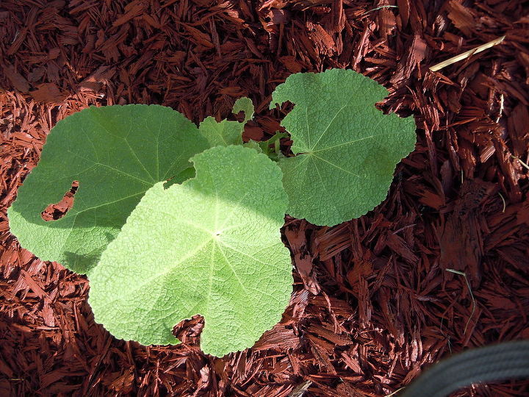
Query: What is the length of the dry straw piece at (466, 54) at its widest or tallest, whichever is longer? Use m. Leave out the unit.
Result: 0.046
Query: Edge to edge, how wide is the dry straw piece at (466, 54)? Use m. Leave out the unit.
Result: 0.004
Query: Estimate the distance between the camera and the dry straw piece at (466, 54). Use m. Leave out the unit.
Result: 0.351
